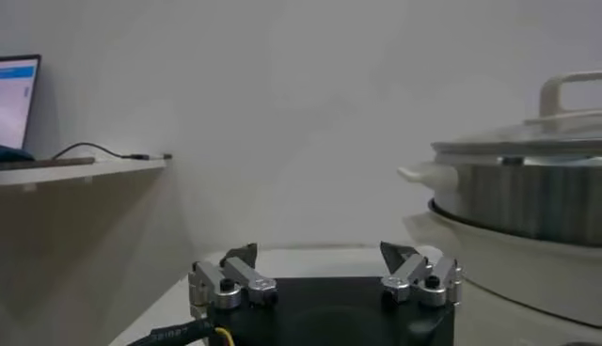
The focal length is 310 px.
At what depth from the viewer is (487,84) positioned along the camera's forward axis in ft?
2.019

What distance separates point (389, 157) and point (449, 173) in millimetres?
360

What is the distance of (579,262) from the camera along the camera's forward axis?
211 mm

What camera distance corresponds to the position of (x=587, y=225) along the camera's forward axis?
0.671 ft

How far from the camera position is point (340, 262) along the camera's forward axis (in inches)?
22.98

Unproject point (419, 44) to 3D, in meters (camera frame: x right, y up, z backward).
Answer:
(0.234, 0.265, -0.620)

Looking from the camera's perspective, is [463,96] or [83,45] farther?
[83,45]

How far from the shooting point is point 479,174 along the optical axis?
0.862ft

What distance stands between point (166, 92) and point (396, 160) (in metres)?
0.520

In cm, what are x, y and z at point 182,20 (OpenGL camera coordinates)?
(-26.4, 33.6, -66.3)

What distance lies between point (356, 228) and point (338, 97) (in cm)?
28.1

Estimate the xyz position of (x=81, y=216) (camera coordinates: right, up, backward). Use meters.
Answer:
(-0.522, -0.095, -0.717)

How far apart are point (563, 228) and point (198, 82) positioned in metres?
0.660

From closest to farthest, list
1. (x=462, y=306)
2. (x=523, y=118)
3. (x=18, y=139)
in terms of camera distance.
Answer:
1. (x=462, y=306)
2. (x=523, y=118)
3. (x=18, y=139)

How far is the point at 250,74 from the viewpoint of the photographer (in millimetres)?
659

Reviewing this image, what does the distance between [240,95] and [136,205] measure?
34.7 centimetres

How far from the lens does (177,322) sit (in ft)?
1.348

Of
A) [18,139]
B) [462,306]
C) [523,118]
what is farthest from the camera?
[18,139]

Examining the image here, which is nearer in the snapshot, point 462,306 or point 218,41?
point 462,306

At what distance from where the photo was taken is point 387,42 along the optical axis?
62.5 cm

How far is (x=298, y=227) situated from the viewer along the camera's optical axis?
681 mm

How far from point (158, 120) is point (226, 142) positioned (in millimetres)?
162

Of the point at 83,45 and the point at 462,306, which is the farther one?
the point at 83,45
